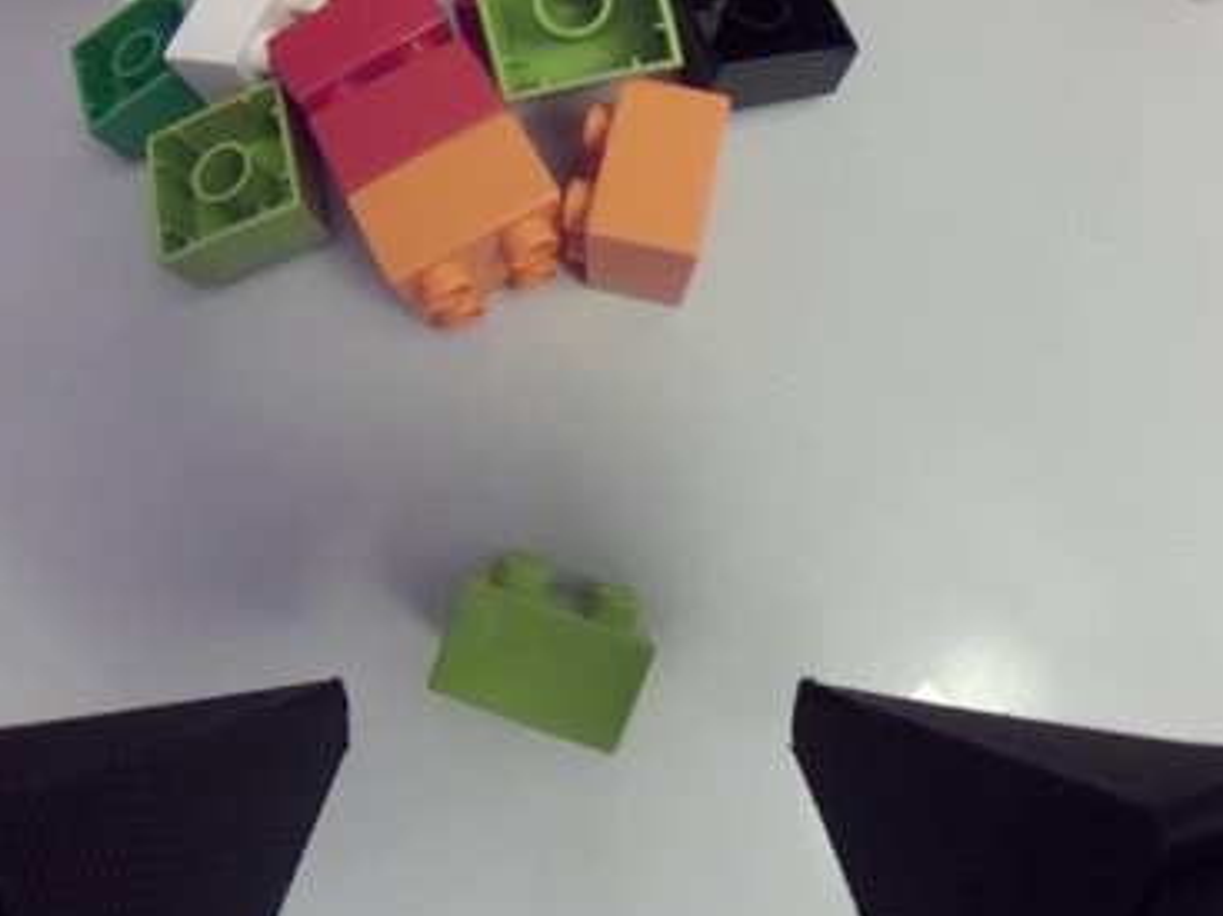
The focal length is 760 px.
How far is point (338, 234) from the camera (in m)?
0.147
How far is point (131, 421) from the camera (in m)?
0.147
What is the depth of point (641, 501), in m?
0.146
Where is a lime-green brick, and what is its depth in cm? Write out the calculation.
Position in the image: (544, 654)
Edges: (450, 612), (644, 682)
Apparent size = √((644 - 450)² + (682 - 612)²) = 206 px
Real size ≈ 3.2 cm
Distance from the camera = focal length · real size / apparent size = 760 · 3.2 / 206 = 11.8 cm
